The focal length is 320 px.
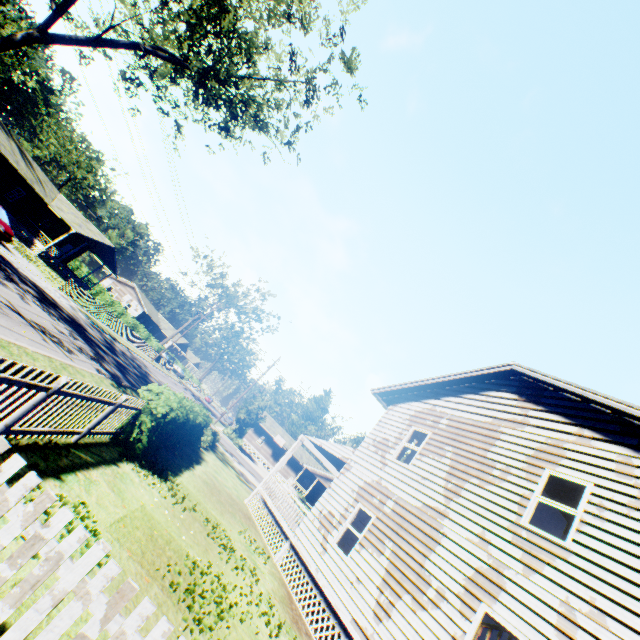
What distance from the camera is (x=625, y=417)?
8.00 m

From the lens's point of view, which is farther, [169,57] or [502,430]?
[169,57]

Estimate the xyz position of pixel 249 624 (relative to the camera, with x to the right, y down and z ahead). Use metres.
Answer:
(-1.45, 6.28, 6.60)

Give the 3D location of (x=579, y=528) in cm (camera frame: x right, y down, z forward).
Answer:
(559, 449, 689)

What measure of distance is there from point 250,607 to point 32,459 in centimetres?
565

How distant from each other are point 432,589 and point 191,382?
73.3 metres

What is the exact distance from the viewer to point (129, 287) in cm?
6203

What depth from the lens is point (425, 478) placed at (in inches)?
412

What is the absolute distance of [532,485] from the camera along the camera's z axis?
8172mm

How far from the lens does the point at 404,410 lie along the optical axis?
13.9m

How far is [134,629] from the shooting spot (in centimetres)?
236

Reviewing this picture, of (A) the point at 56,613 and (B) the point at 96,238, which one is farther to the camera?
(B) the point at 96,238

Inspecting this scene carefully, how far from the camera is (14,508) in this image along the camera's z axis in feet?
8.14

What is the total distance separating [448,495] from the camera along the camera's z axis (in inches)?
372

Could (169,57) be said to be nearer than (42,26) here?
No

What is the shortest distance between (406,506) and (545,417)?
4977 mm

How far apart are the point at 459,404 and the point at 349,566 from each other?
21.5 ft

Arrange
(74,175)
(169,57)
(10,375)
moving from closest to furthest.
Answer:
(10,375), (169,57), (74,175)

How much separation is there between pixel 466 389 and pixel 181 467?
37.2 ft

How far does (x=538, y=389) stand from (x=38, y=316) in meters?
19.1

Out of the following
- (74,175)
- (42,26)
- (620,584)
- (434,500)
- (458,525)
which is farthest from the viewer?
(74,175)

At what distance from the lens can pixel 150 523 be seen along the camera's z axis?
6.69 m

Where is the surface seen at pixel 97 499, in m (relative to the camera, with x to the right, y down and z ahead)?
(-4.05, 3.27, 5.83)
